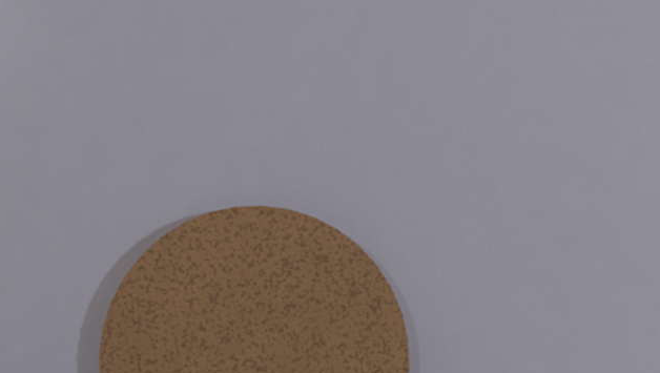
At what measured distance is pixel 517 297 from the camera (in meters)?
0.16

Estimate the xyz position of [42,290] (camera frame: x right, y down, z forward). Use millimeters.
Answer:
(-83, 30, 157)

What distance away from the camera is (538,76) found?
168mm

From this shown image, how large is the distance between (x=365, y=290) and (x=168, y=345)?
57 mm

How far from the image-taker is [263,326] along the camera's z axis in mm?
156

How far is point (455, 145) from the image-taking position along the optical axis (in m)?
0.17

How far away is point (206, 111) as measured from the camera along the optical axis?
16.3 centimetres

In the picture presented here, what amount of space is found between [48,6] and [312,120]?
0.277 feet

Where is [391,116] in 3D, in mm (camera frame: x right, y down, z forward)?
(18, -21, 165)

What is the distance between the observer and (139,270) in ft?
0.51

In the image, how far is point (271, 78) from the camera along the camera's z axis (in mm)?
164

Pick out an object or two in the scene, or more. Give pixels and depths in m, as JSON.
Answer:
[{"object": "coaster", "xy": [259, 338], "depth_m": 0.155}]

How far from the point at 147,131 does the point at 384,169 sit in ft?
0.23

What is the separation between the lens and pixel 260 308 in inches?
6.14
